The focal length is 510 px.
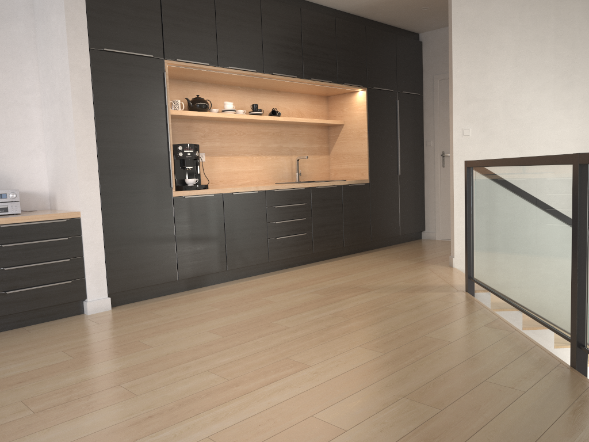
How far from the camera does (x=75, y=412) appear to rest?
2139 millimetres

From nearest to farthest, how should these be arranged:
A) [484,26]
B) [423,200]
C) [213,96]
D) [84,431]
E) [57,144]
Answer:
[84,431], [57,144], [484,26], [213,96], [423,200]

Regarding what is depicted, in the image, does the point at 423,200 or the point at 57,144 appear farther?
the point at 423,200

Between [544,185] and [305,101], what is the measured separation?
148 inches

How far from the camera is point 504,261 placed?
322cm

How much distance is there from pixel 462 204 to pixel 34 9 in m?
3.95

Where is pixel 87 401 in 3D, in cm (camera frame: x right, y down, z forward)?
(-91, 79, 225)

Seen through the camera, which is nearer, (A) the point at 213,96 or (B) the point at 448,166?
(A) the point at 213,96

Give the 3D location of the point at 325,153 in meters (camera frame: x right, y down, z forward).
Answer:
(0.38, -0.83, 6.29)

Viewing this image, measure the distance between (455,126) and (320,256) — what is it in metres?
1.91

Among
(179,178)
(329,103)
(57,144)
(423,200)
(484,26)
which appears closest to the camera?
(57,144)

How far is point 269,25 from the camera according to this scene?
4.80 m

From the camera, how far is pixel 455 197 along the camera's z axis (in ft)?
15.8

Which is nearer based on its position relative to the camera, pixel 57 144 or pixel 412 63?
pixel 57 144

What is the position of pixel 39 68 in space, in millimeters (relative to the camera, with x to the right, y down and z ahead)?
(-1959, -1176, 3927)

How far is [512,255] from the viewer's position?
3.10 metres

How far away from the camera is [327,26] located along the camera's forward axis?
5.36 meters

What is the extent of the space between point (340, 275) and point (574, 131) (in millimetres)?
2546

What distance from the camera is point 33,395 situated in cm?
233

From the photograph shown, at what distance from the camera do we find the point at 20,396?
7.62ft

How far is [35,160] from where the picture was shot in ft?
13.0

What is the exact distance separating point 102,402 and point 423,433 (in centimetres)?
136

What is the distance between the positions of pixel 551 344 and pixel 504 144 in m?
1.85
